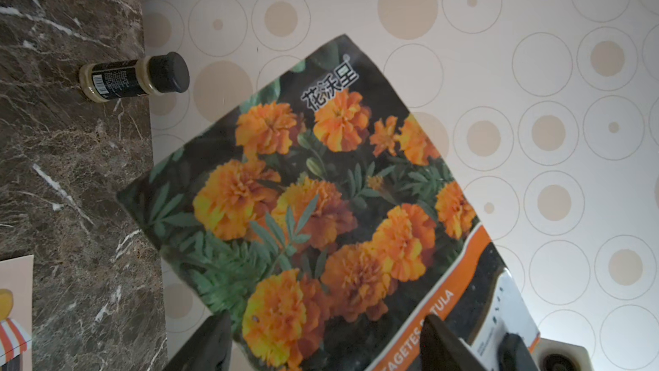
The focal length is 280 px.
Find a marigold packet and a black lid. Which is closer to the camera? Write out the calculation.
Marigold packet: at (309, 214), depth ~ 11.9 cm
Black lid: at (168, 69), depth ~ 30.1 cm
Compare the depths: 11.9 < 30.1
Answer: marigold packet
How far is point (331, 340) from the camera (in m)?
0.11
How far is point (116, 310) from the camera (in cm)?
33.5
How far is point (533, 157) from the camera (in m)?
0.50
